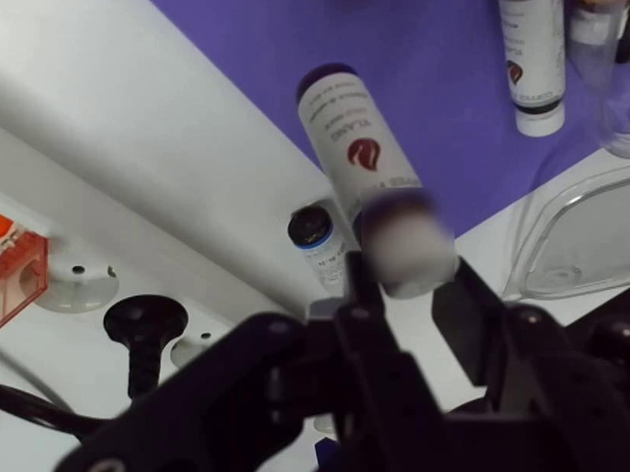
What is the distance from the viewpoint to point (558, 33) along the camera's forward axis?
23.4cm

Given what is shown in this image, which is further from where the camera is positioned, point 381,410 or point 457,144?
point 457,144

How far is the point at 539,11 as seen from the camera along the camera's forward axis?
8.77 inches

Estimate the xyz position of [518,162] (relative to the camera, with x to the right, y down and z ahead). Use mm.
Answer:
(110, -40, 306)

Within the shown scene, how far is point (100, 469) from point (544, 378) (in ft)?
0.239

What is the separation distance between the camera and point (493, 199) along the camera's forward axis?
1.056ft

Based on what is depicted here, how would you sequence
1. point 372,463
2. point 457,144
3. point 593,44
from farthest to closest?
1. point 457,144
2. point 593,44
3. point 372,463

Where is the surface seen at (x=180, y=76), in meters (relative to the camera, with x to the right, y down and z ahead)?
(-0.056, -0.067, 0.234)

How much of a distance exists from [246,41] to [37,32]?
79 millimetres

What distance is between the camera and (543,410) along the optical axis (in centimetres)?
9.3

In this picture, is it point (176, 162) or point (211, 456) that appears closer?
point (211, 456)

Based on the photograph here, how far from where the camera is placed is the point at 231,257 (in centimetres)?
31.4

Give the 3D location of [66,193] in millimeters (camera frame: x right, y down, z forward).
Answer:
(-106, -18, 240)

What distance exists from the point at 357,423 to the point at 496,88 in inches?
8.43

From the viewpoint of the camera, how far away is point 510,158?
0.303m

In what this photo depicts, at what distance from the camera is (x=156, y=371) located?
251mm

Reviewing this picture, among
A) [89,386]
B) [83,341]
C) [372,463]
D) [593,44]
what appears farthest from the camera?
[89,386]

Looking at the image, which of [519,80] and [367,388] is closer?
[367,388]

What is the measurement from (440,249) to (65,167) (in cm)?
17.9

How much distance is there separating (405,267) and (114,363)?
0.858 ft

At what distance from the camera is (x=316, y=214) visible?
0.955 feet

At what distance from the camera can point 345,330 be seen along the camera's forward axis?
122 mm

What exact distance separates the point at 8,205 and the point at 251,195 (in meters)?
0.112
